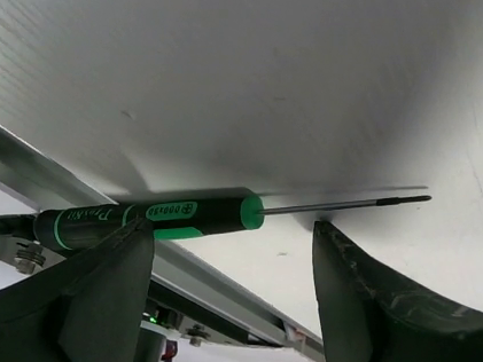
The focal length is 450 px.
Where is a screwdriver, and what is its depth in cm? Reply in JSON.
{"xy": [70, 228], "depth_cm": 17.3}
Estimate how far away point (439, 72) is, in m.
0.082
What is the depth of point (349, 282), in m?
0.092
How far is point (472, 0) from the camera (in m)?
0.069
